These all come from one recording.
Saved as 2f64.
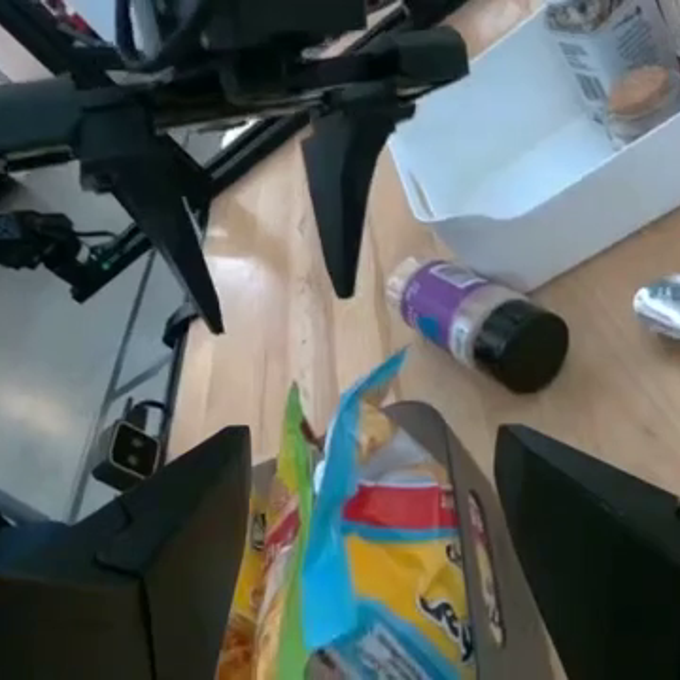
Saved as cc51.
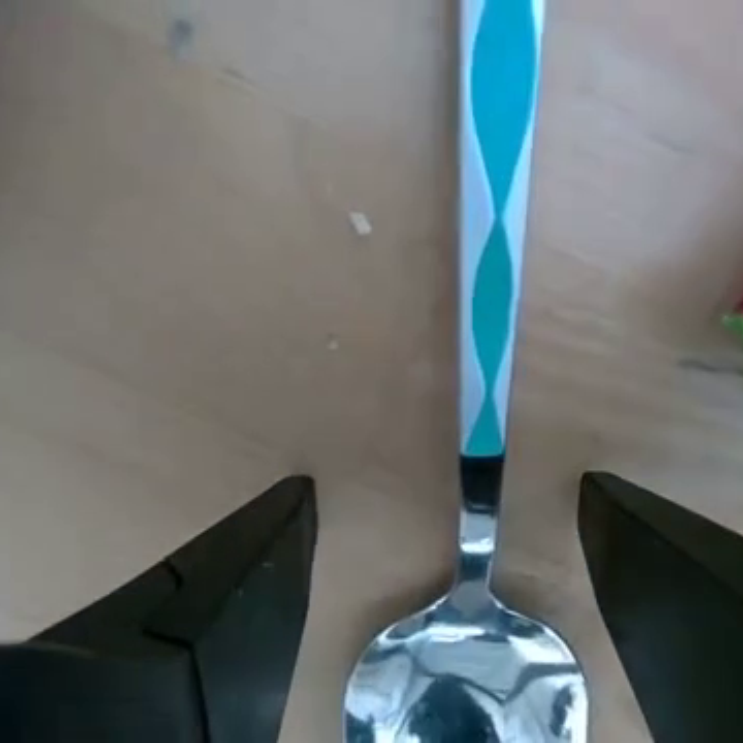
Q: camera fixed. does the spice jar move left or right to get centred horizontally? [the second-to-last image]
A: left
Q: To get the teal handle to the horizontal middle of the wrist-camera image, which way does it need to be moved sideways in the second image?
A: left
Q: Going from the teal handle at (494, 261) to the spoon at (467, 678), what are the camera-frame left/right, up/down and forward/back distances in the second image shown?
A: left 0.001 m, then down 0.067 m, then forward 0.018 m
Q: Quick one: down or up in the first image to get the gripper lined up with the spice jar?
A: up
